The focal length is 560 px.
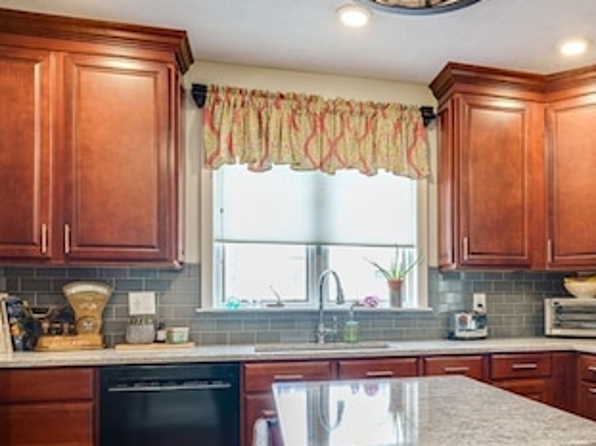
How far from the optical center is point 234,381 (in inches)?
108

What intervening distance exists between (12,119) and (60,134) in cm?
21

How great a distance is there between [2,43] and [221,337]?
178cm

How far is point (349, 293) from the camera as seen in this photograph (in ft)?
11.6

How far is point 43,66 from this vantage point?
3135mm

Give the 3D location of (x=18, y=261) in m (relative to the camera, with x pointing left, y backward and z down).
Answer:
(1.31, -3.03, 0.21)

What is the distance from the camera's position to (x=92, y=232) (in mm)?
3064

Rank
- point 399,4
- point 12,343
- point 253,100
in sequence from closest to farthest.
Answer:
point 399,4 → point 12,343 → point 253,100

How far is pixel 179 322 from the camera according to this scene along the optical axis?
132 inches

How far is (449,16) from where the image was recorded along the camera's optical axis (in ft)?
9.03

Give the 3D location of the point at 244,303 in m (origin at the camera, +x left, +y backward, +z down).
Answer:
(0.30, -3.46, 0.49)

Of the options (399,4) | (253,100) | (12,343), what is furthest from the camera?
(253,100)

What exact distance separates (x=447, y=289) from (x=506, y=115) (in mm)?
1155

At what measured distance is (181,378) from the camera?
8.98 ft

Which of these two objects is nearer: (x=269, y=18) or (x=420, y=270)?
(x=269, y=18)

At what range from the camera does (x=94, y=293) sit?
3.15 meters

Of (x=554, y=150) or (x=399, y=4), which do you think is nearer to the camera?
(x=399, y=4)

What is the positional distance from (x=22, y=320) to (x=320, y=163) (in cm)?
177

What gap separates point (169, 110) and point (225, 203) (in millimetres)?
629

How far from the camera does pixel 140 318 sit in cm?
333

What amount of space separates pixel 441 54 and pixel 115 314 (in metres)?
2.33

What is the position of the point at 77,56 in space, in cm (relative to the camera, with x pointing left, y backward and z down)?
(103, -316, -79)
